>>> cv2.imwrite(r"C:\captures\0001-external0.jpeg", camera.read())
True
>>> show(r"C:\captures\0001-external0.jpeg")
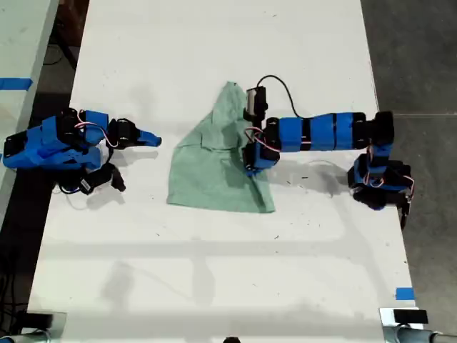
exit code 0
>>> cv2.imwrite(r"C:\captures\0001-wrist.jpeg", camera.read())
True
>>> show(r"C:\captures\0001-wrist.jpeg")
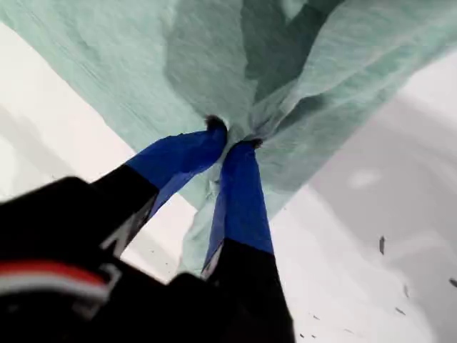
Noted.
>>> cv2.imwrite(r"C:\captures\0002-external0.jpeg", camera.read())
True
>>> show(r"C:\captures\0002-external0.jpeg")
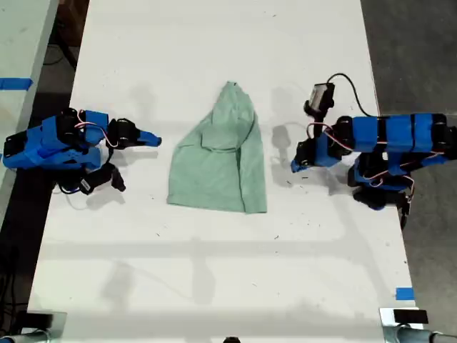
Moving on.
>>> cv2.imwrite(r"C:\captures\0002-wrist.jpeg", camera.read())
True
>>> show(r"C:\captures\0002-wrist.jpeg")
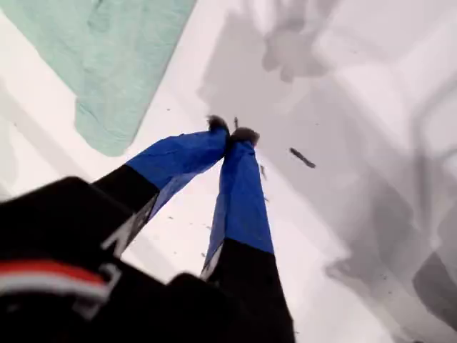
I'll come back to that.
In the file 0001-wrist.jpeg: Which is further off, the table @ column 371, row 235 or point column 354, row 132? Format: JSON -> {"estimate": "table @ column 371, row 235"}
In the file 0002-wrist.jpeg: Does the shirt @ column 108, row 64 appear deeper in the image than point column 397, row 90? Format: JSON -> {"estimate": true}
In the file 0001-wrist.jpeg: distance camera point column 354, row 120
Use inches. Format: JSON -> {"estimate_in": 6.8}
